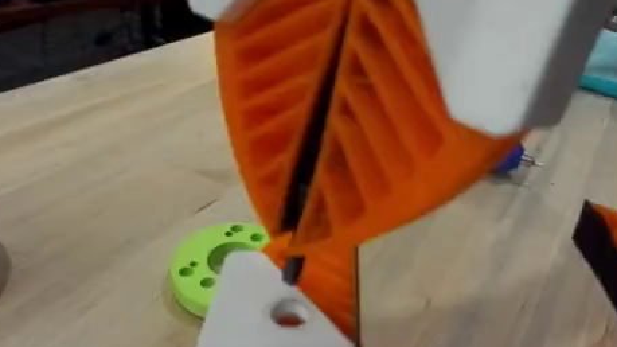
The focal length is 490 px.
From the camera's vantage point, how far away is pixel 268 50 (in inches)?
5.36

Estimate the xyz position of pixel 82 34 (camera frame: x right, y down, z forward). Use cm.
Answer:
(-114.9, -71.0, 265.6)

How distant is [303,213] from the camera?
138mm

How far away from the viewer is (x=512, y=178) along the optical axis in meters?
0.520

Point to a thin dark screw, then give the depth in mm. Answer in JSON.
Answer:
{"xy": [292, 266], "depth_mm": 153}

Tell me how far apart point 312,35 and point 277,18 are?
0.037 feet

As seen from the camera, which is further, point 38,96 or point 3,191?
point 38,96

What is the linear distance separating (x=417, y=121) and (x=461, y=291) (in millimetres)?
302

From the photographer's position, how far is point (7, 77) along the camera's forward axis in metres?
2.181

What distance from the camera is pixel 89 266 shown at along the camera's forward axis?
1.239ft

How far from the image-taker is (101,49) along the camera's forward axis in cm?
252.6

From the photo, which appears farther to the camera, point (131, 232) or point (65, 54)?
point (65, 54)

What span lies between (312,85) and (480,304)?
300mm

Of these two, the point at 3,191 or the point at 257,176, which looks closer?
the point at 257,176

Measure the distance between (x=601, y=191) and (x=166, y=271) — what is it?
453 mm

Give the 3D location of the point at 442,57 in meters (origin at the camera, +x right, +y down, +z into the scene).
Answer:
(0.027, -0.023, 0.096)

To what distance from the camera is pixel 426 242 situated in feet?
1.390

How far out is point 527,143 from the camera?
0.589 meters
